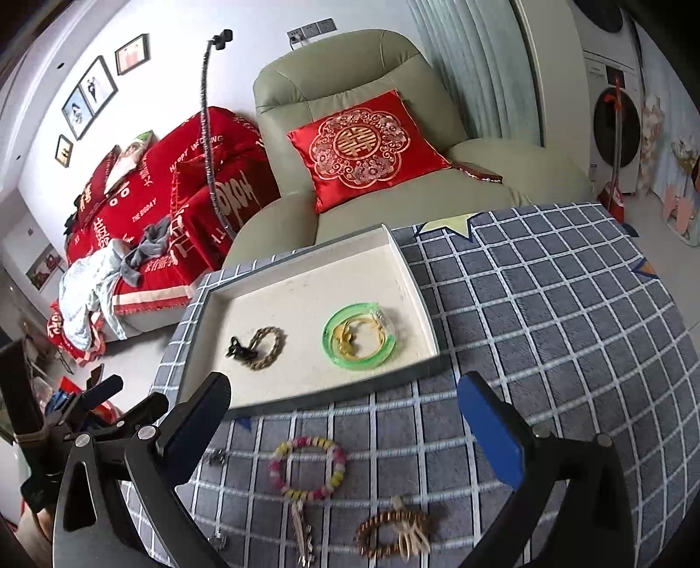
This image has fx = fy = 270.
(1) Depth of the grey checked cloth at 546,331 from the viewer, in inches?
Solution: Approx. 8.0 in
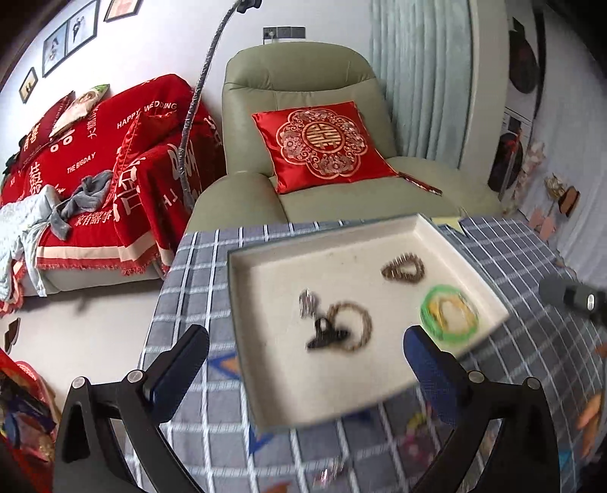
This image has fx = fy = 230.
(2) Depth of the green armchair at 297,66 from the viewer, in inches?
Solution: Approx. 29.5 in
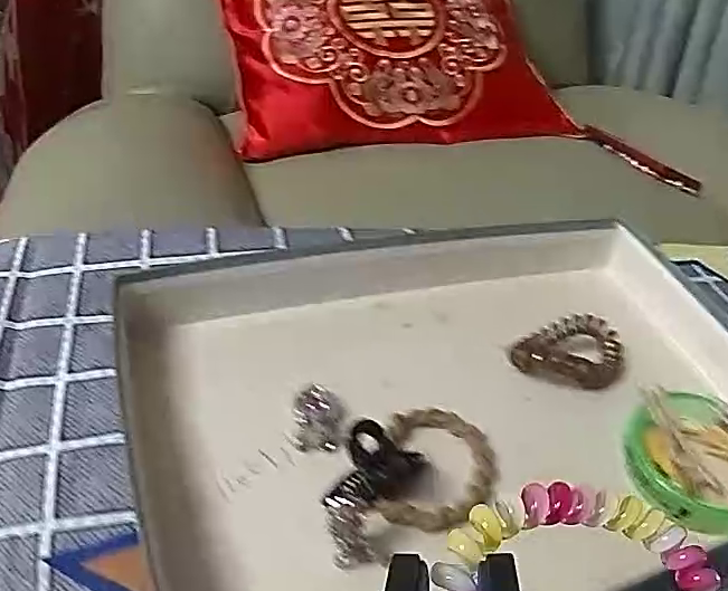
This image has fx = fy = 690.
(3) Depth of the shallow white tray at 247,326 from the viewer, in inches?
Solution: Approx. 13.2 in
